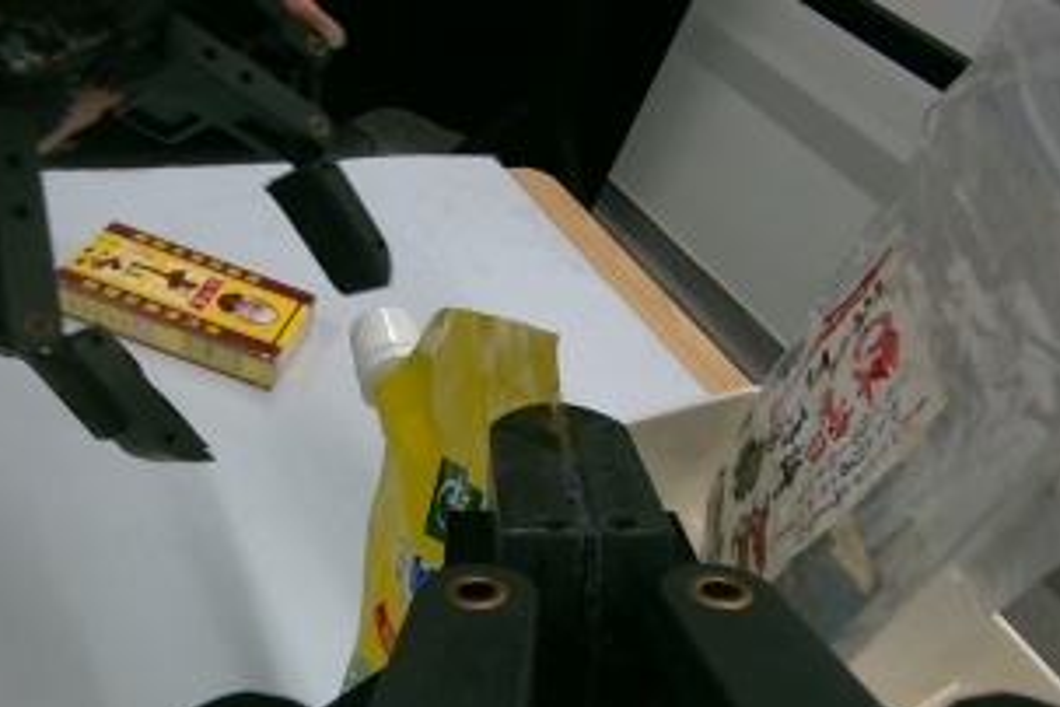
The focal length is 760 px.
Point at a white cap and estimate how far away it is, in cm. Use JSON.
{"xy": [386, 334], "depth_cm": 20.3}
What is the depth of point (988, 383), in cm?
16.9
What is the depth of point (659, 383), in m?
0.488
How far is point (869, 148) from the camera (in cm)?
131.2
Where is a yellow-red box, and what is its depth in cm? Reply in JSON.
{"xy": [169, 295], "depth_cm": 38.8}
